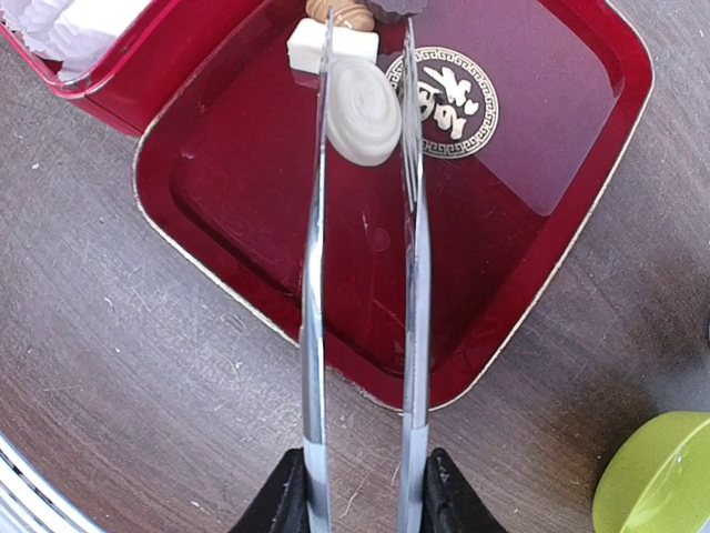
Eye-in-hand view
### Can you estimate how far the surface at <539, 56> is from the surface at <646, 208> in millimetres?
Roughly 104 millimeters.

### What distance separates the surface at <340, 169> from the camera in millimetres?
Roughly 153 millimeters.

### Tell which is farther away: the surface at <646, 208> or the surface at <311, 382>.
The surface at <646, 208>.

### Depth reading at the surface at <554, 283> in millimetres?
Roughly 166 millimeters.

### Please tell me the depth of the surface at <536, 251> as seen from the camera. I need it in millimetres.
Roughly 157 millimeters.

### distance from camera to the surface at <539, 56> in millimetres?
Roughly 159 millimeters.

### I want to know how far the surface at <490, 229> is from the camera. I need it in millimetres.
Roughly 160 millimeters.

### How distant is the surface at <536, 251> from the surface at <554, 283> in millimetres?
Roughly 23 millimeters.

